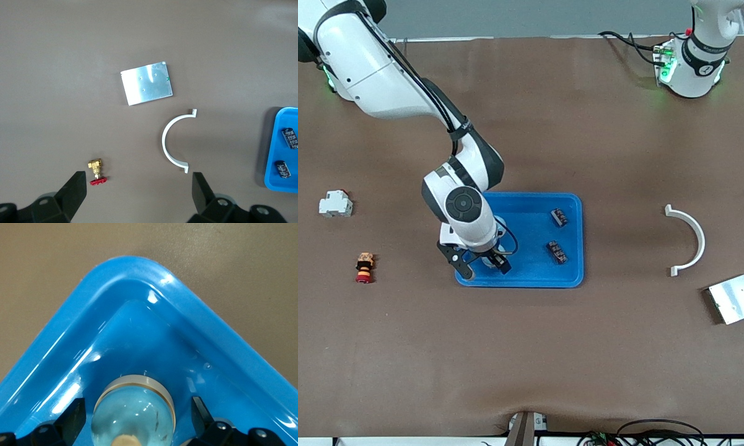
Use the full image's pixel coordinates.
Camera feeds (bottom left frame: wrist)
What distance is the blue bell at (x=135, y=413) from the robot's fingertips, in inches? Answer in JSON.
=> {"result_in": 2.0}
